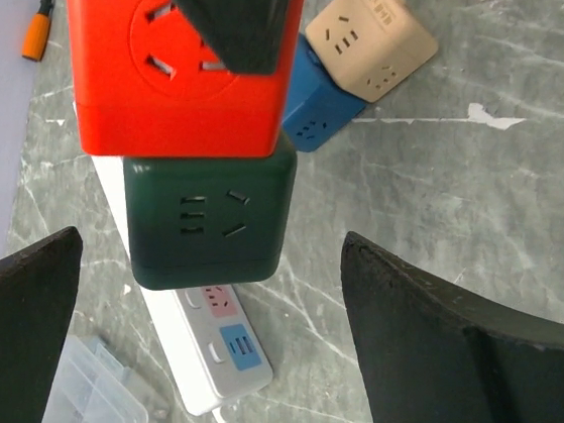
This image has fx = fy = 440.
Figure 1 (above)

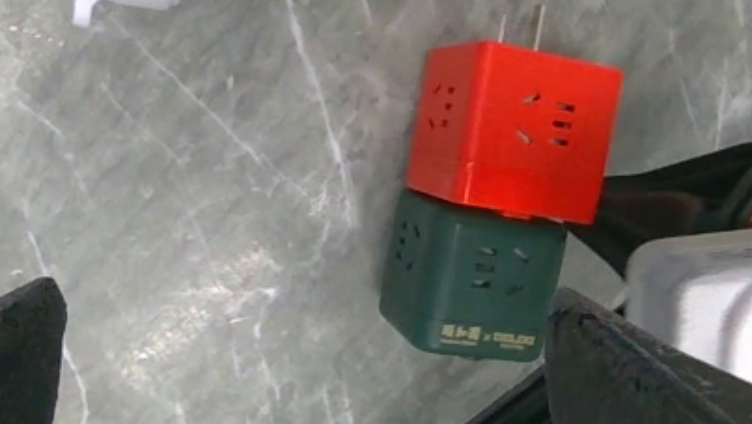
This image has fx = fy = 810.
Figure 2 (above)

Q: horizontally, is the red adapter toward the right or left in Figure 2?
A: Right.
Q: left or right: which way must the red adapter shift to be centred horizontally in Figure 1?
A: Right.
